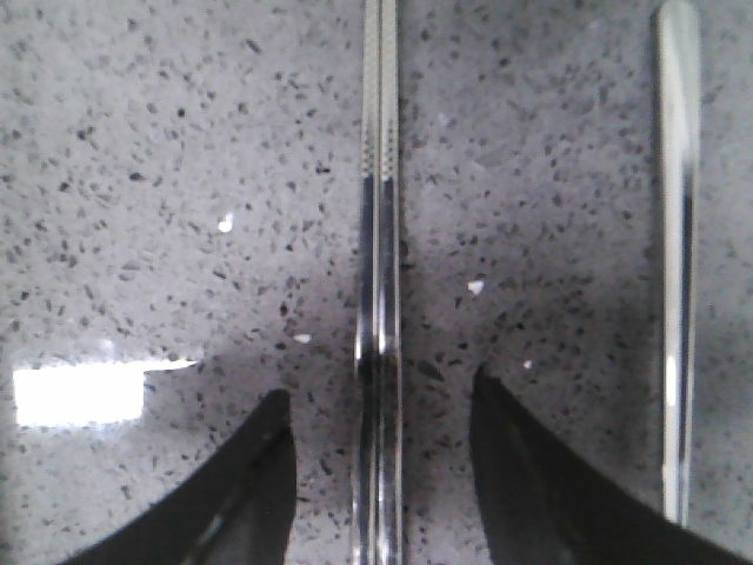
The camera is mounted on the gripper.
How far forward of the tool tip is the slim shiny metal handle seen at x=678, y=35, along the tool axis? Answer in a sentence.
Ignoring sideways offset, the slim shiny metal handle seen at x=678, y=35 is ahead of the fingertips along the gripper's pointing direction by 0.043 m.
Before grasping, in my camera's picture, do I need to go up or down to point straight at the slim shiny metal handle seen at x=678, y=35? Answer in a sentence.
In this camera frame, the fingers aim at the slim shiny metal handle seen at x=678, y=35 once they move up.
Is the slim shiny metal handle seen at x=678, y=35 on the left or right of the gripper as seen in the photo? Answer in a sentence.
To line up with the slim shiny metal handle seen at x=678, y=35, the gripper must shift right.
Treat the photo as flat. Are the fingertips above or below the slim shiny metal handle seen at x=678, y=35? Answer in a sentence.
In the photo, the fingertips are below the slim shiny metal handle seen at x=678, y=35.
